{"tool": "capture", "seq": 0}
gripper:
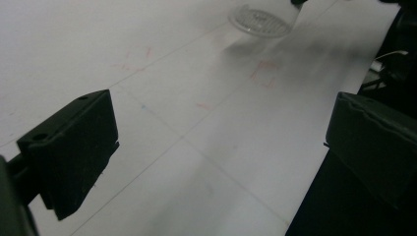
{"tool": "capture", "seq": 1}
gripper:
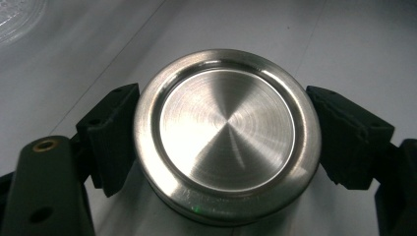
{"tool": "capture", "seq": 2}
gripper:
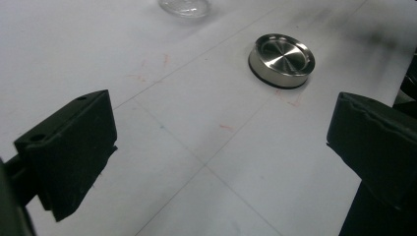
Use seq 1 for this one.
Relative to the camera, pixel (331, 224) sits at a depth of 88 mm.
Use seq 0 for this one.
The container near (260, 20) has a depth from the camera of 338 mm.
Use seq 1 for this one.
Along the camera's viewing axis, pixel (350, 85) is 115 mm out.
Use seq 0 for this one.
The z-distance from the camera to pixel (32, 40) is 241 mm.
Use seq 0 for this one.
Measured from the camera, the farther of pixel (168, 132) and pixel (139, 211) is pixel (168, 132).
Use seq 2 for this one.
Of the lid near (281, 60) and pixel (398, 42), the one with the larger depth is pixel (398, 42).
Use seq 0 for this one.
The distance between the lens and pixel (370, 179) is 68 mm.
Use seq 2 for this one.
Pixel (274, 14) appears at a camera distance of 322 mm.
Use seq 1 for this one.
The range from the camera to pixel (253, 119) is 83 mm.
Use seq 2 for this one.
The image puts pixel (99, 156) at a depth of 73 mm.
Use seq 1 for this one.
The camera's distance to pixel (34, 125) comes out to 99 mm.
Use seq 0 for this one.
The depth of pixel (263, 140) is 196 mm.
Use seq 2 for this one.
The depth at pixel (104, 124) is 76 mm.
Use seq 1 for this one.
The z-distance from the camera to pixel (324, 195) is 93 mm.
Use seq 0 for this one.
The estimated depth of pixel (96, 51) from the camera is 243 mm.
